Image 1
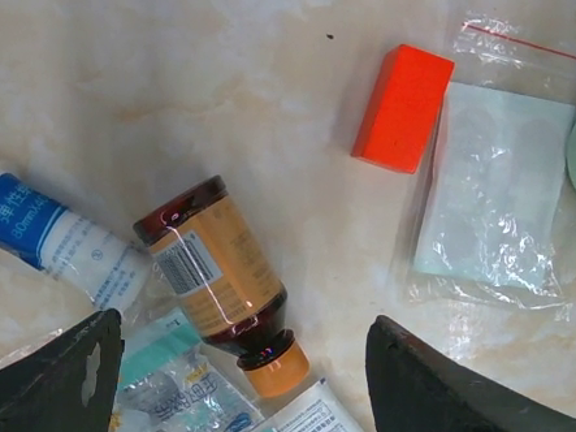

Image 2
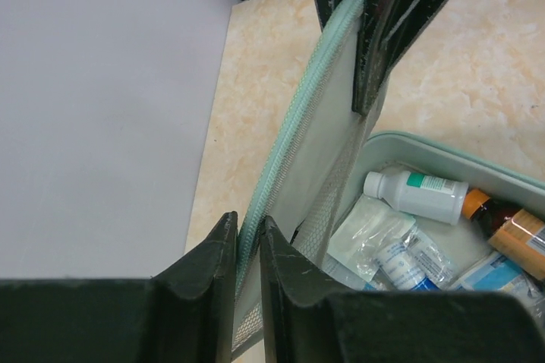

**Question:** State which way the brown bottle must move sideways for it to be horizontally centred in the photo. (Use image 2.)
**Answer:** left

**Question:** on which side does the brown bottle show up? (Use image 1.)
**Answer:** left

